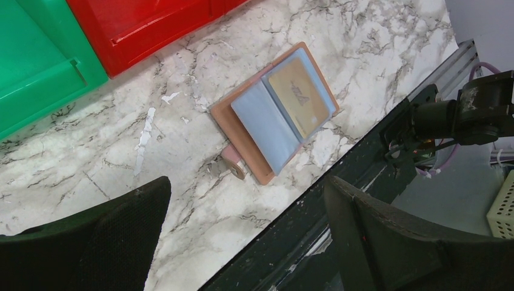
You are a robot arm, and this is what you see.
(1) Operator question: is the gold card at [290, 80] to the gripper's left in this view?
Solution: No.
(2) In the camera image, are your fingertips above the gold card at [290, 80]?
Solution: No.
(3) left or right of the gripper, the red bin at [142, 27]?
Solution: Left.
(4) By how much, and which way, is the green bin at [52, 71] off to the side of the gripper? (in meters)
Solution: 0.126 m to the left.
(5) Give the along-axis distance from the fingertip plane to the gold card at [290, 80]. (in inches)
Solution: 7.1 in.
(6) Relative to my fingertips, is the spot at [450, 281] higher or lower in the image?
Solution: Lower.
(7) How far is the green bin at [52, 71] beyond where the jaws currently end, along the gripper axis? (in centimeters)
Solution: 6.6 cm.
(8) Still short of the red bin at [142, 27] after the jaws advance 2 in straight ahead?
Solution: Yes.
